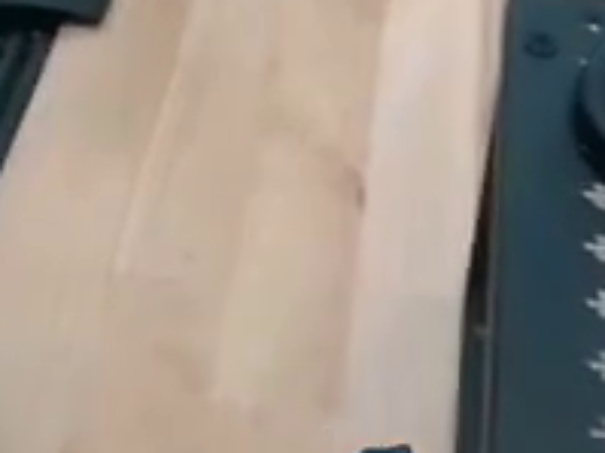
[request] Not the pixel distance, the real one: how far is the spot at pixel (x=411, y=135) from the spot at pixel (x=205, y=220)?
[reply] 3.8 inches
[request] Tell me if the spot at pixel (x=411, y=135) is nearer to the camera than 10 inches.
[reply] No
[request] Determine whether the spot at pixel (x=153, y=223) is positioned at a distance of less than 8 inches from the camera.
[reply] No
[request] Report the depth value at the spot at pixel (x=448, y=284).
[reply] 15.0 inches
